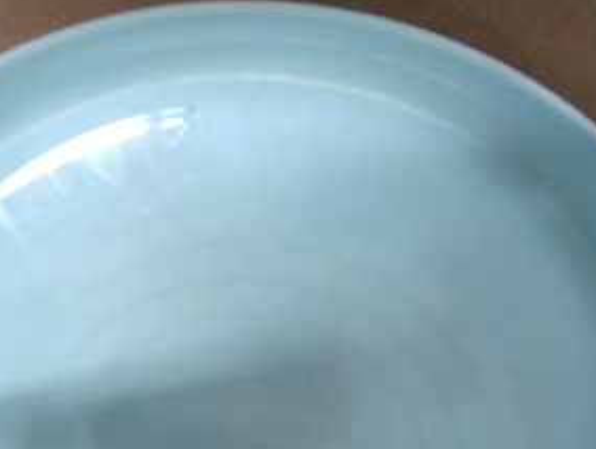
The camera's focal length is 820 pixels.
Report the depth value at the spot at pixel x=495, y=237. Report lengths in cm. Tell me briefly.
14.9 cm or so.

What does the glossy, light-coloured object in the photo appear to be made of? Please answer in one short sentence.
It appears to be made of a smooth, shiny material such as glazed ceramic or plastic.

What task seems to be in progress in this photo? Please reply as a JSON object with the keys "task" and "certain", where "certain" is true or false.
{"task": "unclear; the camera is viewing an empty dish up close, possibly to handle it or place something in it", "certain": false}

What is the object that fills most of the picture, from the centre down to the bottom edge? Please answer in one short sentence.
It is a pale blue round dish or plate with a raised rim.

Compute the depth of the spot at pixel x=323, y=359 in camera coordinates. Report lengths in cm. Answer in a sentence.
It's roughly 15.4 cm from the lens.

